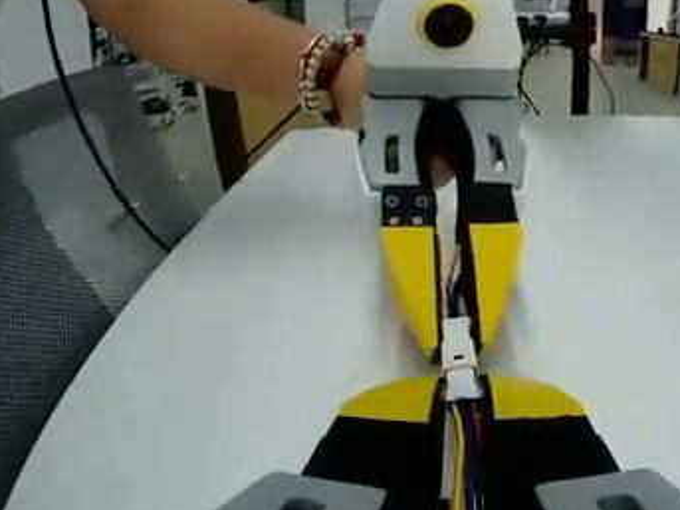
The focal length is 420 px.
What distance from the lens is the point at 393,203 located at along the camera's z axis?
6.70 inches

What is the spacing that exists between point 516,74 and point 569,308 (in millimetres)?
131

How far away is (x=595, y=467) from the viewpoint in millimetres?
61

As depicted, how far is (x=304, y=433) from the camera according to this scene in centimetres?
17.5

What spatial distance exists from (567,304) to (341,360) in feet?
0.417

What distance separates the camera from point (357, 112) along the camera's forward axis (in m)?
0.253

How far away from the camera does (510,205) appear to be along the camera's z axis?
0.523ft

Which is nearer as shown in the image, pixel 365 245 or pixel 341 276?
pixel 341 276

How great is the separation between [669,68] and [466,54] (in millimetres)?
5206

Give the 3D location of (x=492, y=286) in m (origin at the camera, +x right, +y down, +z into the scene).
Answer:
(0.054, 0.012, 0.144)

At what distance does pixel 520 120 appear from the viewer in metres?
0.184

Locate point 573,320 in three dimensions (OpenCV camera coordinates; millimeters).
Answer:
(122, 39, 197)

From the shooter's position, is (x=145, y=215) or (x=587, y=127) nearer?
(x=145, y=215)

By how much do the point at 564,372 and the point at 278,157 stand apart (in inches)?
16.72

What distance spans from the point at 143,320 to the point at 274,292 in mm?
96

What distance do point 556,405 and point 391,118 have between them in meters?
0.156

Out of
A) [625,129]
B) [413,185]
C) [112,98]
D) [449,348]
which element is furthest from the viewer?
[625,129]

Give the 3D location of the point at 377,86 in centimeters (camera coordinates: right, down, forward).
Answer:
(1.7, -8.4, 19.7)

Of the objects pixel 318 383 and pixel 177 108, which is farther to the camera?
pixel 177 108

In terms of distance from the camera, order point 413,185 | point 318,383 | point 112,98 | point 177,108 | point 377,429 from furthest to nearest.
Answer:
1. point 177,108
2. point 112,98
3. point 318,383
4. point 413,185
5. point 377,429

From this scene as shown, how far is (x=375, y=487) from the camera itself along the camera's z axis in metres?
0.070

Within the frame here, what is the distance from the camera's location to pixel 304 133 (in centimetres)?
59.8

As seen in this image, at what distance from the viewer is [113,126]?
12.65 inches
